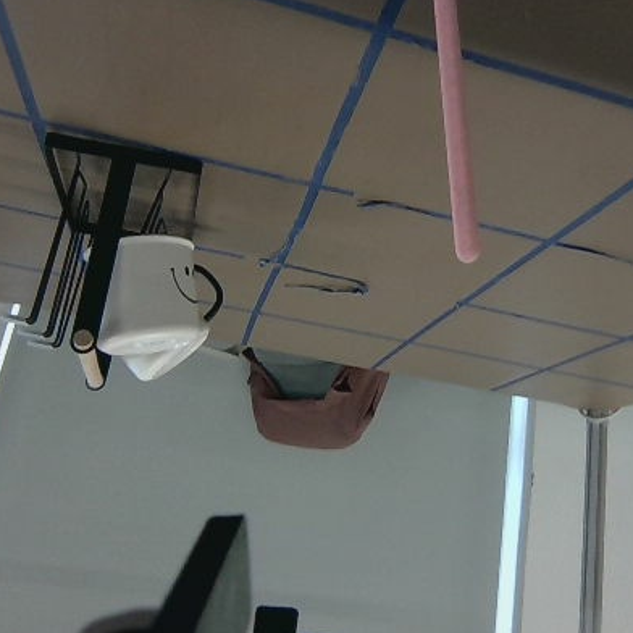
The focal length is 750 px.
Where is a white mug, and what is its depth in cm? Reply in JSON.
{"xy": [154, 326], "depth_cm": 63.4}
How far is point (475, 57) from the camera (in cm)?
48.1
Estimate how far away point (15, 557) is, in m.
2.14
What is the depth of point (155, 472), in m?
2.30
